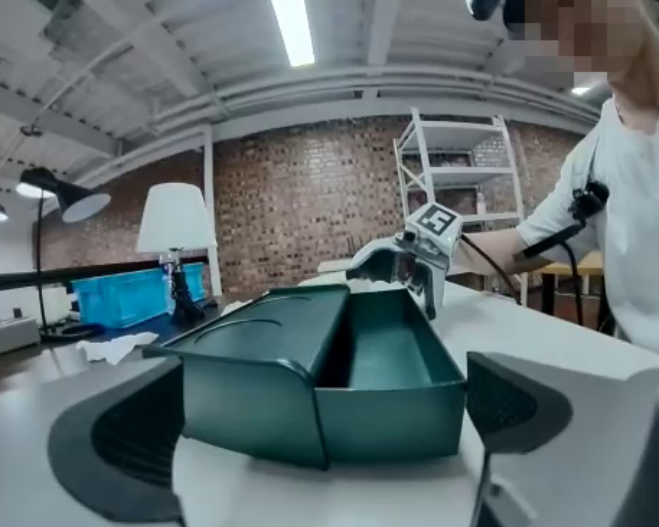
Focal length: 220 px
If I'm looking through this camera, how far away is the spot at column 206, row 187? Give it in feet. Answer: About 7.1 ft
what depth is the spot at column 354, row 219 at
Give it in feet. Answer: About 7.4 ft
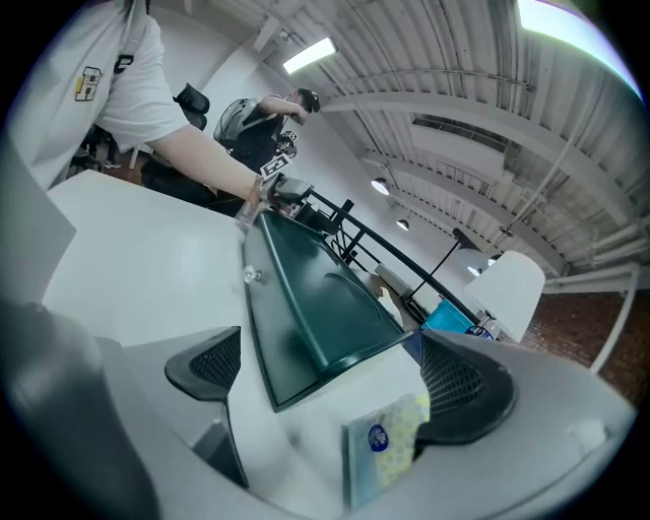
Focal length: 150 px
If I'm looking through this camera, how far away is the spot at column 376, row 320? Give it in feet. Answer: About 0.5 ft
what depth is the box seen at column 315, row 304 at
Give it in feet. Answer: About 0.4 ft
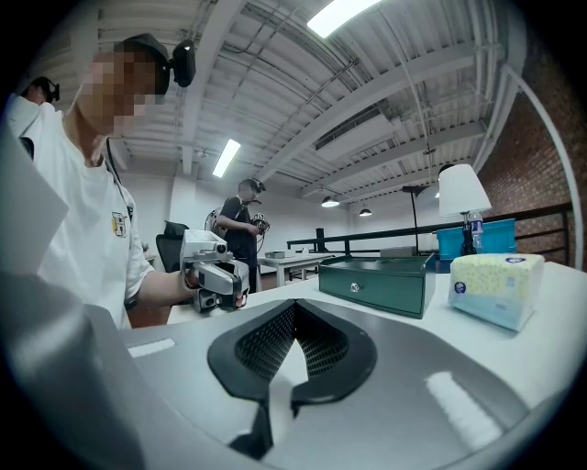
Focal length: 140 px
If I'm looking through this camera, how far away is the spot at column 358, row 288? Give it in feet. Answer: About 0.8 ft
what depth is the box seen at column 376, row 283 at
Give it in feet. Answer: About 0.7 ft
